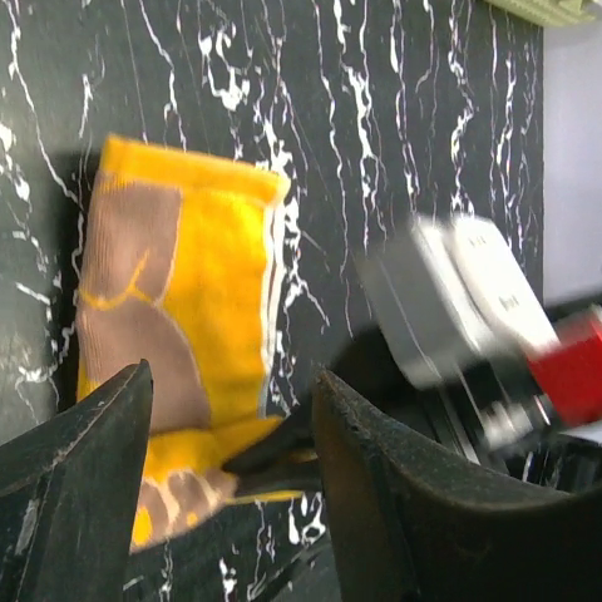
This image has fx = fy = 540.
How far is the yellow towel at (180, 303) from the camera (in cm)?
25.0
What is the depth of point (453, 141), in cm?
49.7
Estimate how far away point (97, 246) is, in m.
0.242
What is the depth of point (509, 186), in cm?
60.2
